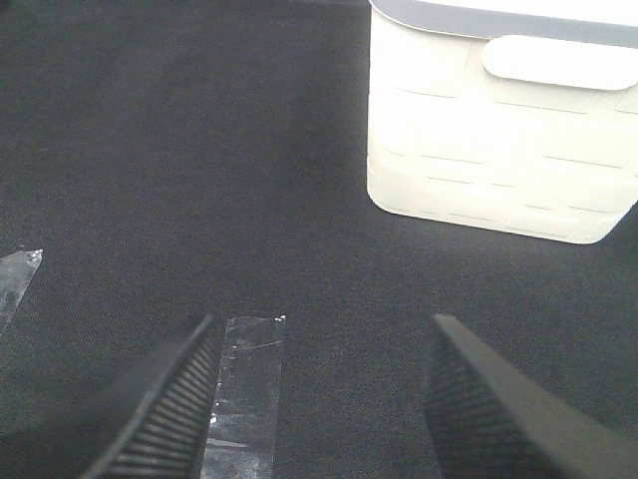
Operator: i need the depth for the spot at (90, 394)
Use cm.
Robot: 35 cm
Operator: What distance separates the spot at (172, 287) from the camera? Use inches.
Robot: 16 in
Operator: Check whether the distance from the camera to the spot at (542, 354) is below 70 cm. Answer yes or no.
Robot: yes
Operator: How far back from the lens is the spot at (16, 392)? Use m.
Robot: 0.35 m
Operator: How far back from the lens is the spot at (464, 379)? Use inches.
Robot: 4 in
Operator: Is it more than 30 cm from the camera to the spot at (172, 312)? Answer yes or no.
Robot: yes
